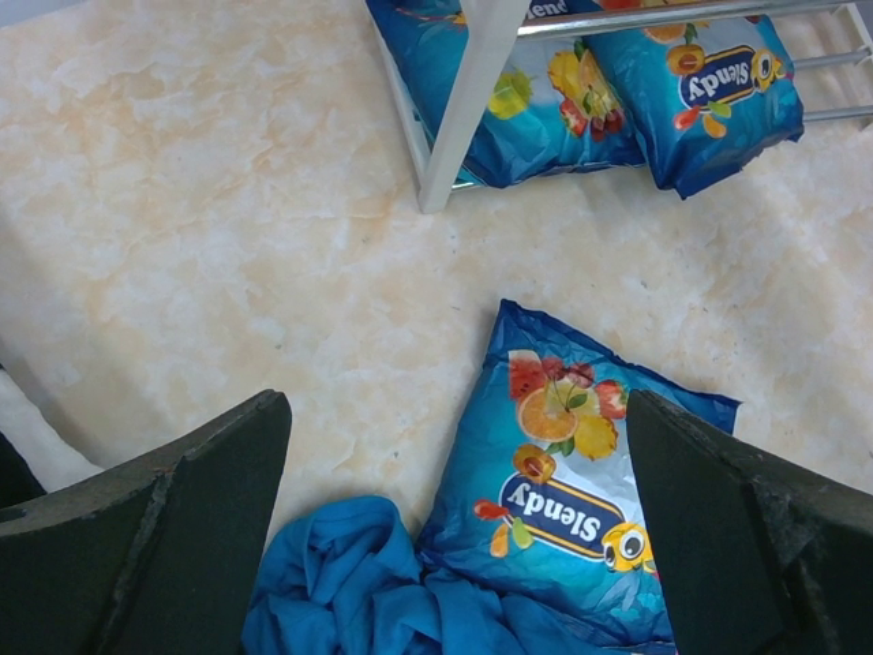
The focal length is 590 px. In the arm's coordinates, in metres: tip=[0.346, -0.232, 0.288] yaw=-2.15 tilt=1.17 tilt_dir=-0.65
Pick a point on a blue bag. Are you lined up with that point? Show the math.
Blue bag: at (534, 528)
Spot straight below the gripper: (386, 468)
Gap right in the picture ~ 0.089 m
Gap up in the picture ~ -0.037 m
Picture right, in the arm's axes = (cos(yaw), sin(yaw)) = (cos(-2.15), sin(-2.15)) = (-0.547, -0.837)
Picture up, in the arm's axes = (-sin(yaw), cos(yaw)) = (0.837, -0.547)
Move = gap right * picture right + gap up * picture up = 0.089 * (-0.547, -0.837) + (-0.037) * (0.837, -0.547) = (-0.080, -0.054) m
Target = tip + move = (0.346, -0.232) + (-0.080, -0.054) = (0.266, -0.286) m
Length of the move = sqrt((-0.080)**2 + (-0.054)**2) = 0.097 m
Lined up (within 0.02 m)? 0.097 >= 0.02, so no
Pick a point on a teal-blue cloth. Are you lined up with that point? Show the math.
Teal-blue cloth: at (348, 599)
Spot straight below the gripper: (386, 468)
Gap right in the picture ~ -0.022 m
Gap up in the picture ~ -0.078 m
Picture right, in the arm's axes = (cos(yaw), sin(yaw)) = (cos(-2.15), sin(-2.15)) = (-0.547, -0.837)
Picture up, in the arm's axes = (-sin(yaw), cos(yaw)) = (0.837, -0.547)
Move = gap right * picture right + gap up * picture up = -0.022 * (-0.547, -0.837) + (-0.078) * (0.837, -0.547) = (-0.053, 0.061) m
Target = tip + move = (0.346, -0.232) + (-0.053, 0.061) = (0.293, -0.171) m
Length of the move = sqrt((-0.053)**2 + 0.061**2) = 0.081 m
Lined up (within 0.02 m)? 0.081 >= 0.02, so no
